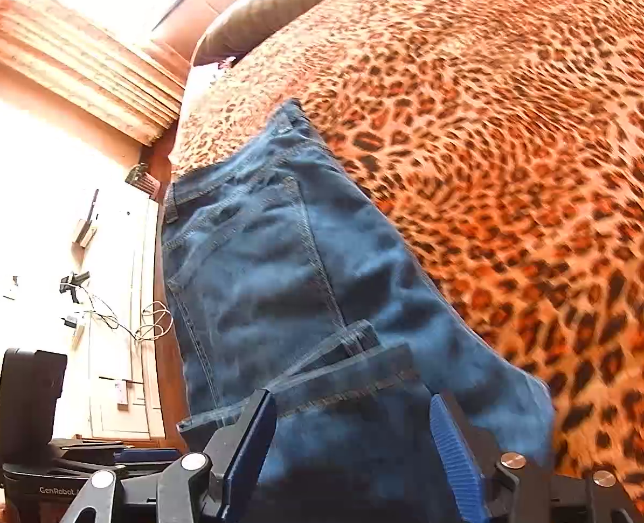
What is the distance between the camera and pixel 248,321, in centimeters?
21.7 cm

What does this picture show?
A gripper with two dark jaws reaches toward partly folded blue denim clothing on a leopard-print bedspread, with a white surface holding cables and small items off to the left.

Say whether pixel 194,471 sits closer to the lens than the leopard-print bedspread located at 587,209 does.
Yes

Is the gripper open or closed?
The gripper is open, with its two jaws spread well apart.

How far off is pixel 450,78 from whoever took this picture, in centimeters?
24.0 cm

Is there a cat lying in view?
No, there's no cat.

